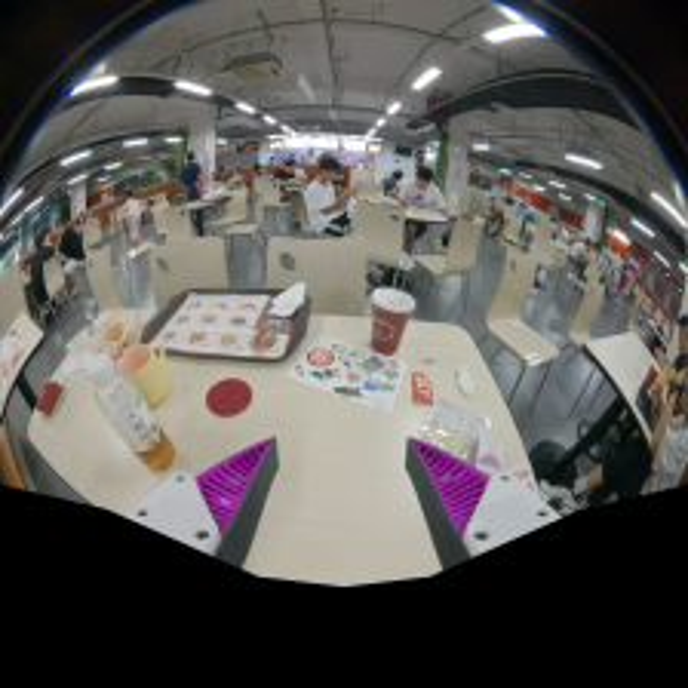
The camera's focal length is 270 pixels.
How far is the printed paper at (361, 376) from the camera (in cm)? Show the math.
Physical size ≈ 20.7 cm
Edges: (301, 358), (398, 387)
Apparent size = √((398 - 301)² + (387 - 358)²) = 101 px
Depth = focal length × physical size / apparent size = 270 × 20.7 / 101 = 55.3 cm
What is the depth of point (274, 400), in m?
0.460
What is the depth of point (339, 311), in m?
0.997
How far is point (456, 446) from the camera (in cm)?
40.0
